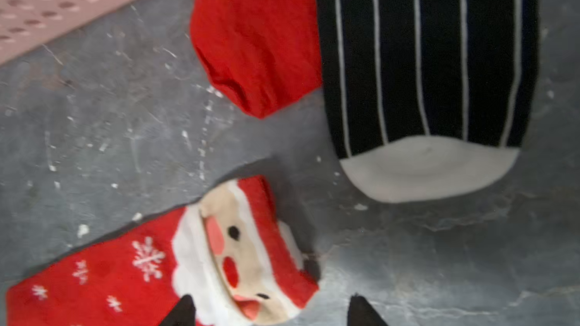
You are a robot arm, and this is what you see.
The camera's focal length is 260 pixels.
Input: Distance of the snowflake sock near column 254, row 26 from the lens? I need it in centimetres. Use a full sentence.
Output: The camera sees the snowflake sock near column 254, row 26 at a depth of 14cm.
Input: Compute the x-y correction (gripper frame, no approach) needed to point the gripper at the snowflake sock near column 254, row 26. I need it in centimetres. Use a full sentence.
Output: Lining up the fingers on the snowflake sock near column 254, row 26 means moving them 1cm to the left and 8cm up.
